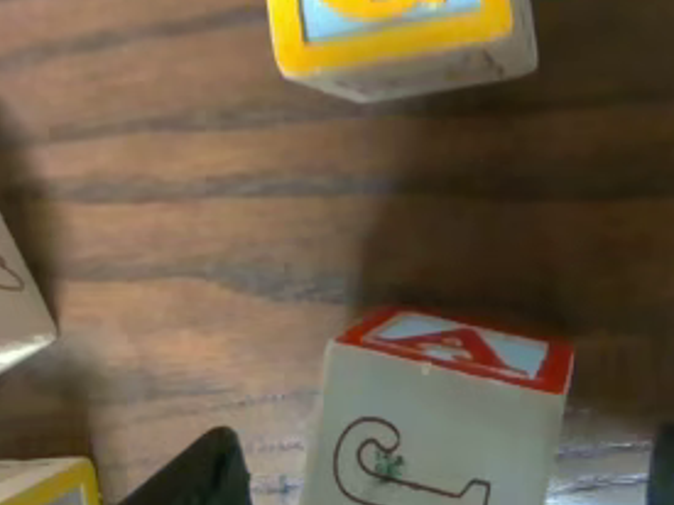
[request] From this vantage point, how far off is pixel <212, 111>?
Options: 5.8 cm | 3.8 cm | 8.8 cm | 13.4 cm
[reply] 13.4 cm
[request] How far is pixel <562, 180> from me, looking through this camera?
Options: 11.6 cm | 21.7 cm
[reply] 11.6 cm
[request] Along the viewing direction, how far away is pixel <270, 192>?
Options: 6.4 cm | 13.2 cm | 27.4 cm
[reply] 13.2 cm
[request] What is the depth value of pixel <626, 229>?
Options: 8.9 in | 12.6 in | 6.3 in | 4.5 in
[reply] 4.5 in
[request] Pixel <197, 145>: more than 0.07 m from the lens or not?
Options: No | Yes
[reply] Yes
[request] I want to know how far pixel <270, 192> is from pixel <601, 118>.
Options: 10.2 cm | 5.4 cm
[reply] 5.4 cm
